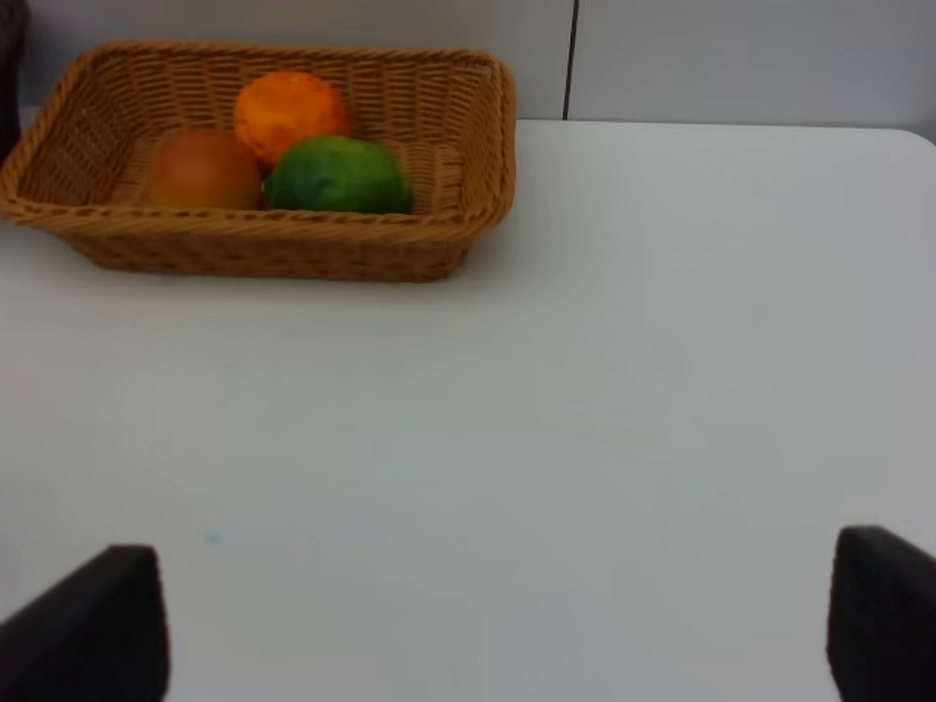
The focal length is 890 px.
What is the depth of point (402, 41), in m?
0.635
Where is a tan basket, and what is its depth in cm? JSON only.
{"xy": [436, 106], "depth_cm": 63.4}
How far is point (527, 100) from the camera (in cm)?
66.6
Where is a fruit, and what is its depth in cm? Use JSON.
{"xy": [332, 174], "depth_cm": 51.5}
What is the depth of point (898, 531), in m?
0.439
